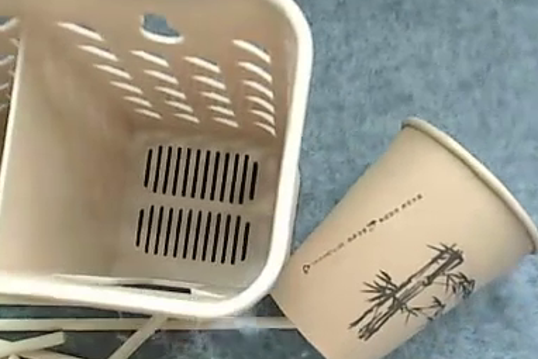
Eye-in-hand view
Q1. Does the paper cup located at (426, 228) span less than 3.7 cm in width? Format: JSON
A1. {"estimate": false}

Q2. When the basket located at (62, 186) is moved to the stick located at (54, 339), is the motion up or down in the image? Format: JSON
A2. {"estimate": "down"}

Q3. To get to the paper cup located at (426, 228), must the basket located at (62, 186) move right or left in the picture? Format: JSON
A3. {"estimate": "right"}

